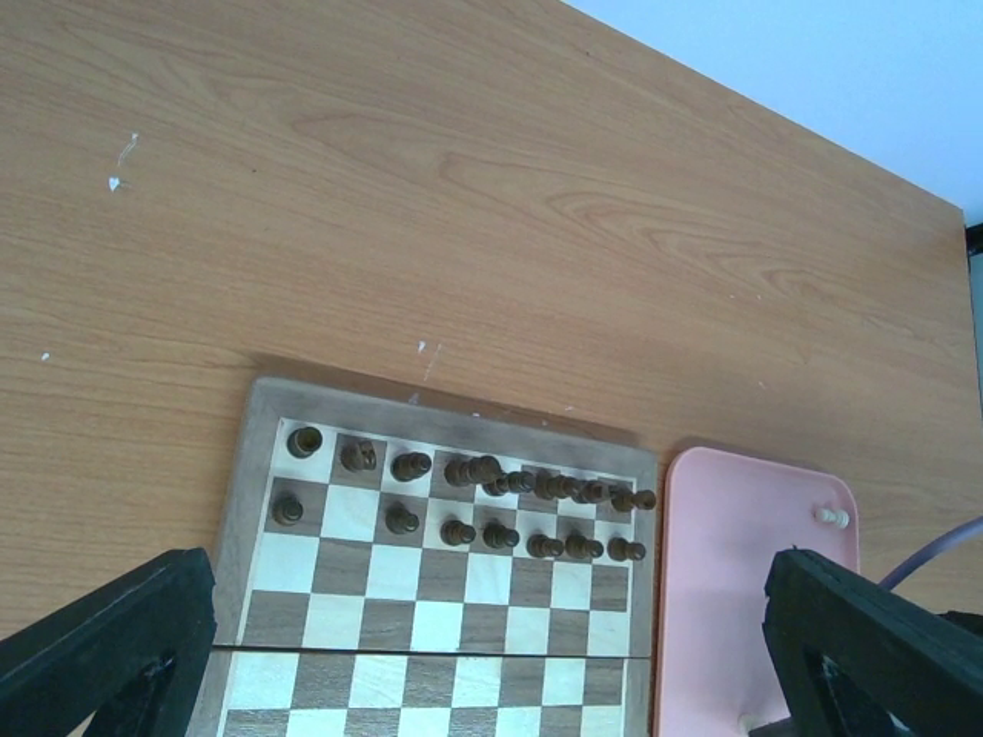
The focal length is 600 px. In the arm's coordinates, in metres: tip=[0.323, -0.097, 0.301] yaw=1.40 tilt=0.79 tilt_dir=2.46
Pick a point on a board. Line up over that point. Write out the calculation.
Board: pixel (538, 644)
Going straight down, the gripper lands at: (279, 534)
Error right in the image ≈ 0.161 m
Error up in the image ≈ -0.069 m
Image right, in the arm's axes = (cos(yaw), sin(yaw)) = (cos(1.40), sin(1.40)) = (0.170, 0.985)
Image up, in the arm's axes = (-sin(yaw), cos(yaw)) = (-0.985, 0.170)
Move = error right × image right + error up × image up = 0.161 × (0.170, 0.985) + (-0.069) × (-0.985, 0.170) = (0.095, 0.147) m
Target = tip + move = (0.323, -0.097) + (0.095, 0.147) = (0.418, 0.050) m
Distance to move = √(0.095² + 0.147²) = 0.175 m
Lined up before moving (within 0.02 m)? 0.175 ≥ 0.02, so no
